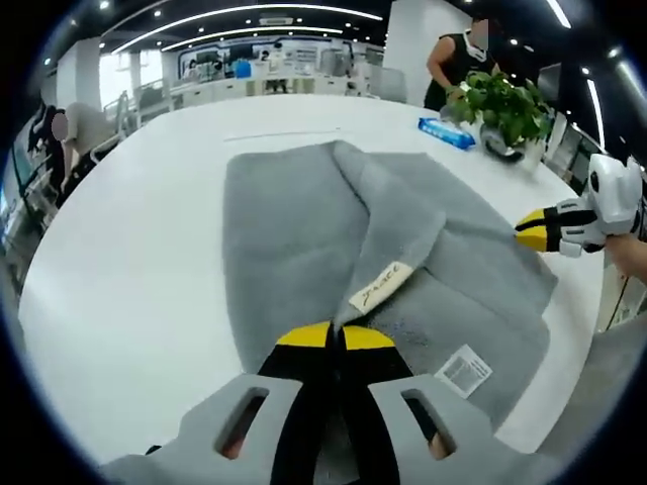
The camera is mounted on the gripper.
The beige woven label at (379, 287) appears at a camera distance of 12.9 centimetres.
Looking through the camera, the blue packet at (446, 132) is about 48.2 centimetres away.
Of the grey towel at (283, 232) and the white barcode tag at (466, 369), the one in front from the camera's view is the white barcode tag.
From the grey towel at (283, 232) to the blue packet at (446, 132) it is 54.9 centimetres.
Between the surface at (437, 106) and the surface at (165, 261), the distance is 173.3 centimetres.
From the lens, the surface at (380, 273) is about 13.9 centimetres away.
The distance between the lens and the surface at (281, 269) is 14.6 centimetres.
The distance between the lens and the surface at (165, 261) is 14.5 centimetres.
